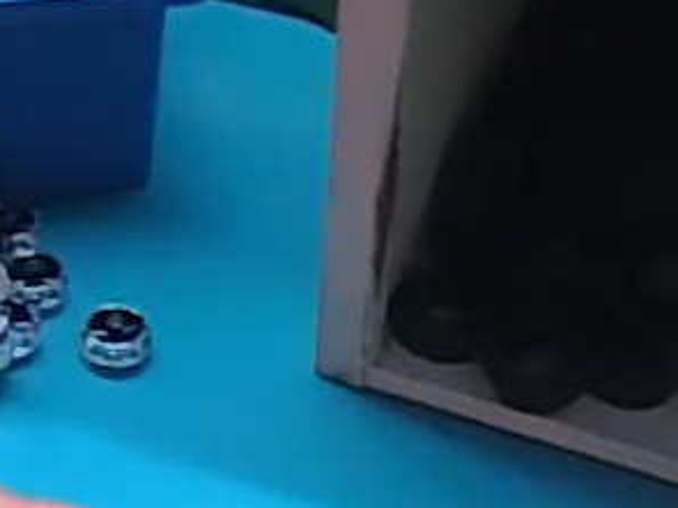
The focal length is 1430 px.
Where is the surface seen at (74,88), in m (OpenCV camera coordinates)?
(-0.103, -0.065, 0.561)

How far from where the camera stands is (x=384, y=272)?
0.48 meters

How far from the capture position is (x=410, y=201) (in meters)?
0.48

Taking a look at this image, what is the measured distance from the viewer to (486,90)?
467mm

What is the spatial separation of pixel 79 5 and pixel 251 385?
15.0cm

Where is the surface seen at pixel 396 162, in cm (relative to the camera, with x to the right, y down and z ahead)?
(1.8, -2.9, 46.0)

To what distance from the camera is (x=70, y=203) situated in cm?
58.6

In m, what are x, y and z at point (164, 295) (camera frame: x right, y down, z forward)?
(-0.067, 0.016, 0.549)

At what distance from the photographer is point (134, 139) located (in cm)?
57.8

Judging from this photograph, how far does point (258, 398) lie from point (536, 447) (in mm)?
101

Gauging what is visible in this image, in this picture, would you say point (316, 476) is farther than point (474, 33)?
Yes

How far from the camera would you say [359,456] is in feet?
1.64

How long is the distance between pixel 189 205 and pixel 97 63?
2.86 inches

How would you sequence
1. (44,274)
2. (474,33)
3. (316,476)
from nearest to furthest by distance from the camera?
(474,33), (316,476), (44,274)

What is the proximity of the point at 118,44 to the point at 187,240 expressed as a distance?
0.08 meters

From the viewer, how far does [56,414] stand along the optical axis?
508mm

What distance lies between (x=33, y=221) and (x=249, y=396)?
11.8cm

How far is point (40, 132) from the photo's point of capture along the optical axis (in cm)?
57.4

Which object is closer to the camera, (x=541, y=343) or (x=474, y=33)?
(x=474, y=33)

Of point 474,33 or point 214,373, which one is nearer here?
point 474,33

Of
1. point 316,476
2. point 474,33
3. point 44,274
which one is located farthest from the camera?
point 44,274

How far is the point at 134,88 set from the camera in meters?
0.56

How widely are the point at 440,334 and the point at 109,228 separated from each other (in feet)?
0.48
